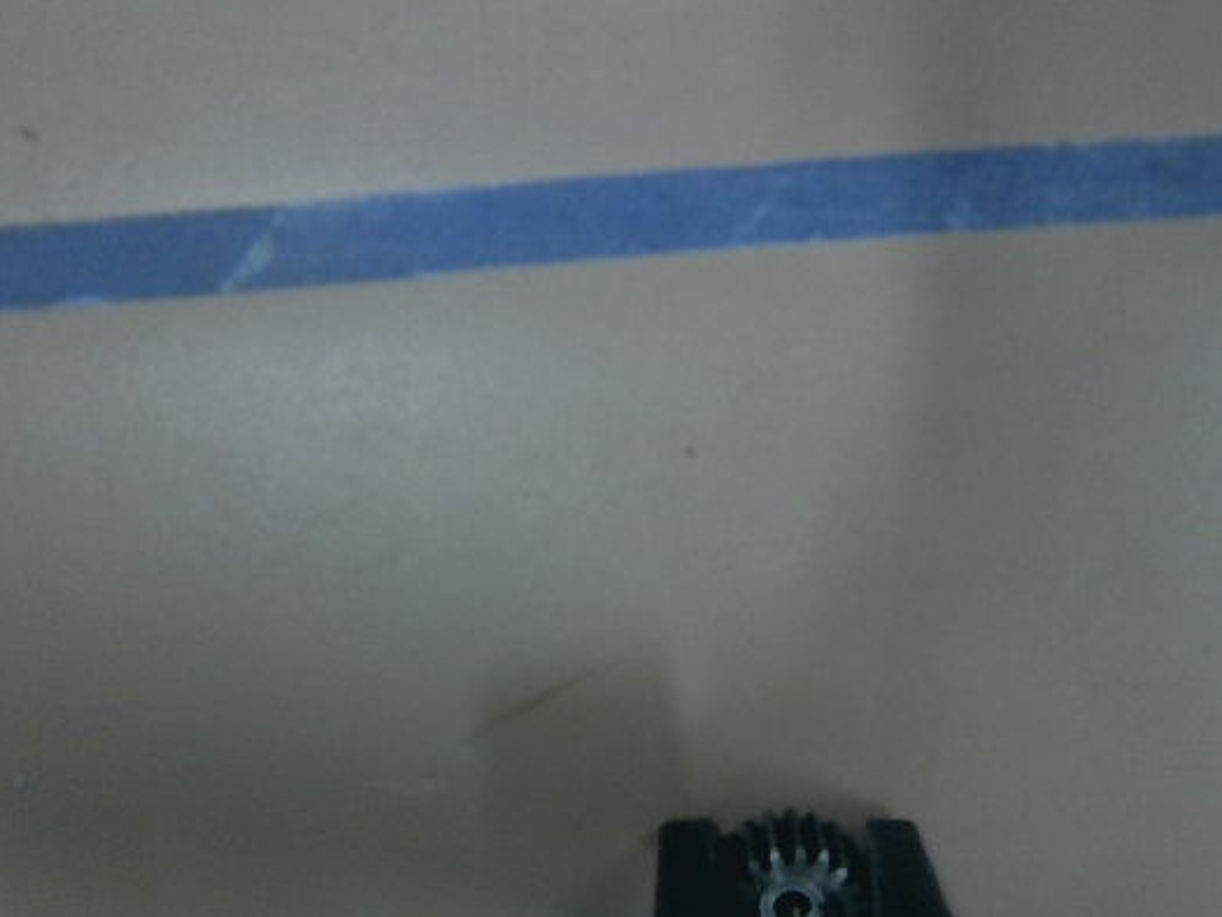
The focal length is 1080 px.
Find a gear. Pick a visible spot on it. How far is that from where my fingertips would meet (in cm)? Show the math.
Where the fingertips would meet: pixel (788, 887), depth ≈ 16.0 cm
Gear: pixel (799, 915), depth ≈ 13.7 cm
Ahead = object depth − fingertip depth = 13.7 − 16.0 = -2.3 cm
Right of the fingertips ≈ 0.0 cm
Down from the fingertips ≈ -0.5 cm
Total distance = √(ahead² + right² + down²) = √((-2.3)² + 0.0² + (-0.5)²) = 2.4 cm
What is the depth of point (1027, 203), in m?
0.136
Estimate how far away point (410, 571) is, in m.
0.143
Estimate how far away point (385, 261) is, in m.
0.133
